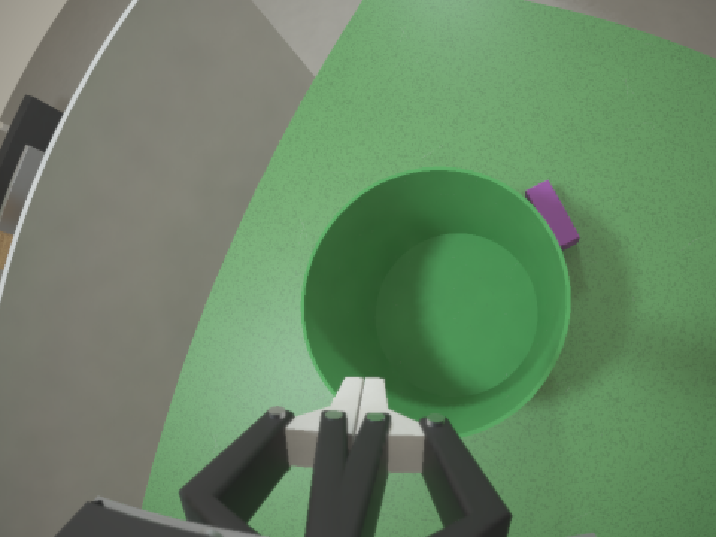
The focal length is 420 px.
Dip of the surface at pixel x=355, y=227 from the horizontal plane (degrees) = 83
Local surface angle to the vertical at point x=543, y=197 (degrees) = 90
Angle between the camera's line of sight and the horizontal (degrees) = 65
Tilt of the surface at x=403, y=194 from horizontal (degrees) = 83
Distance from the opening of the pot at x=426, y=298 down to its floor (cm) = 10
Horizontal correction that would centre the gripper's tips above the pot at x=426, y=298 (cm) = 4
